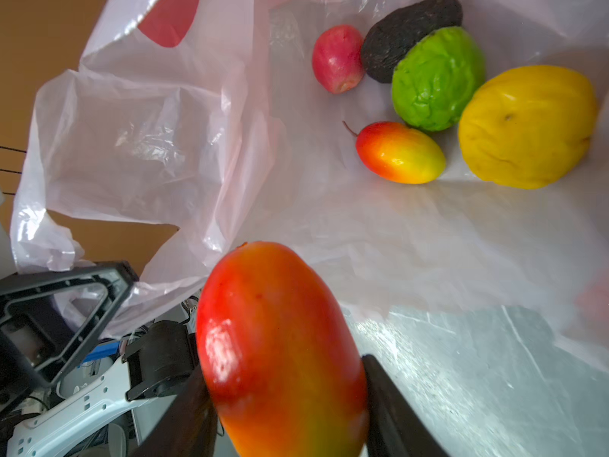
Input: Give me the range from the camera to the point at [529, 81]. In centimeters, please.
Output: The point at [529, 81] sits about 15.3 cm away.
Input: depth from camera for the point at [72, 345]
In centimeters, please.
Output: 16.3 cm or so.
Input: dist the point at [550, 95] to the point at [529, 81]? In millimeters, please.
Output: Roughly 13 mm in a straight line.
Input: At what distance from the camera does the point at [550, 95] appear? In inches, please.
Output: 5.8 in from the camera.
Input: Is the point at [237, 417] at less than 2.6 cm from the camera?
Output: No
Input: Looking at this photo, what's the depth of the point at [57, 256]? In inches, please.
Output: Roughly 6.0 in.
